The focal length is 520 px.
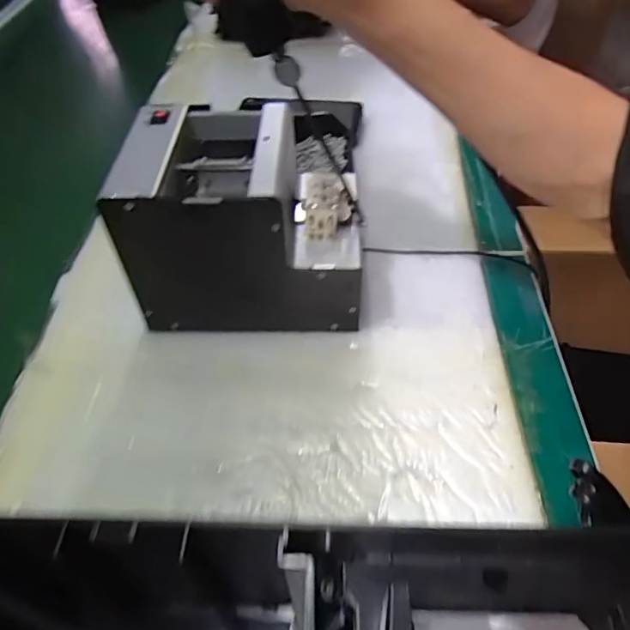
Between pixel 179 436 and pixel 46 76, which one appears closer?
pixel 179 436

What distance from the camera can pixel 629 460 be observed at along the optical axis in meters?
0.68

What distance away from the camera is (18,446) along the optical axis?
377 millimetres

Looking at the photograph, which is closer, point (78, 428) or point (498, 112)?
point (498, 112)

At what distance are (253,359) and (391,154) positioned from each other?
327 mm

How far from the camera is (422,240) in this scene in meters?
0.51

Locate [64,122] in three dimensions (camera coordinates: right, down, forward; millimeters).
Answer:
(-945, -728, 1964)

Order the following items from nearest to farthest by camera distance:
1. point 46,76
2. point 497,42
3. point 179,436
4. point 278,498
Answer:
point 497,42 → point 278,498 → point 179,436 → point 46,76

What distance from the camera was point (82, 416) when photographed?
1.294ft

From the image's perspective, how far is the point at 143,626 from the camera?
28.4 cm

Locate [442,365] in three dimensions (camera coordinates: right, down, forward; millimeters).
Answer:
(102, 40, 415)

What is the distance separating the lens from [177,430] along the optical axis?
0.39 meters

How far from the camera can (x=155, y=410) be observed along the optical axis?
15.71 inches

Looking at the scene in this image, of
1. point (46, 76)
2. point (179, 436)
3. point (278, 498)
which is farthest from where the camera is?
point (46, 76)

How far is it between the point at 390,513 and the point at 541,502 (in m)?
0.10

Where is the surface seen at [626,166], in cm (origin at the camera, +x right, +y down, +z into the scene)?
(17.1, -8.2, 28.6)

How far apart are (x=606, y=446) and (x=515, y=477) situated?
437 mm

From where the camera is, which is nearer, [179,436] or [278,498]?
[278,498]

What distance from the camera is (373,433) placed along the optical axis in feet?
1.23

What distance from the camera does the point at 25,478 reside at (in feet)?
1.17

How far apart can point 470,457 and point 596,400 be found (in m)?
0.85

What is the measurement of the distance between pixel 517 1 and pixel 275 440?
35.98 inches

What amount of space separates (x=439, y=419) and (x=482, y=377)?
54 mm
